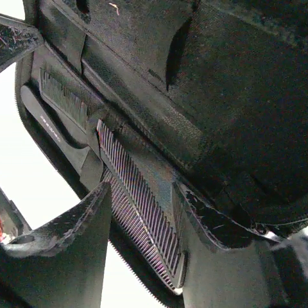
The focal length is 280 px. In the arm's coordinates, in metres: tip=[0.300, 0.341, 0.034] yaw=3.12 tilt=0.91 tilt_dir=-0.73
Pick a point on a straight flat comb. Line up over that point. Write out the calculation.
Straight flat comb: pixel (141, 202)
Where the gripper would land: (149, 183)
Gap right in the image ≈ 0.001 m
Gap up in the image ≈ -0.008 m
Image right, in the arm's axes = (cos(yaw), sin(yaw)) = (cos(3.12), sin(3.12)) = (-1.000, 0.022)
Image up, in the arm's axes = (-sin(yaw), cos(yaw)) = (-0.022, -1.000)
Move = gap right × image right + gap up × image up = 0.001 × (-1.000, 0.022) + (-0.008) × (-0.022, -1.000) = (-0.001, 0.008) m
New position = tip + move = (0.300, 0.341) + (-0.001, 0.008) = (0.299, 0.349) m
Distance to move = √((-0.001)² + 0.008²) = 0.008 m
Already lined up (within 0.02 m)? 0.008 < 0.02, so yes
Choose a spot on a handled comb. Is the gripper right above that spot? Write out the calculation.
Handled comb: pixel (36, 107)
Where the gripper would land: (149, 183)
Gap right in the image ≈ -0.117 m
Gap up in the image ≈ 0.029 m
Image right, in the arm's axes = (cos(yaw), sin(yaw)) = (cos(3.12), sin(3.12)) = (-1.000, 0.022)
Image up, in the arm's axes = (-sin(yaw), cos(yaw)) = (-0.022, -1.000)
Move = gap right × image right + gap up × image up = -0.117 × (-1.000, 0.022) + 0.029 × (-0.022, -1.000) = (0.116, -0.032) m
New position = tip + move = (0.300, 0.341) + (0.116, -0.032) = (0.416, 0.309) m
Distance to move = √(0.116² + (-0.032)²) = 0.120 m
Lined up (within 0.02 m)? 0.120 ≥ 0.02, so no
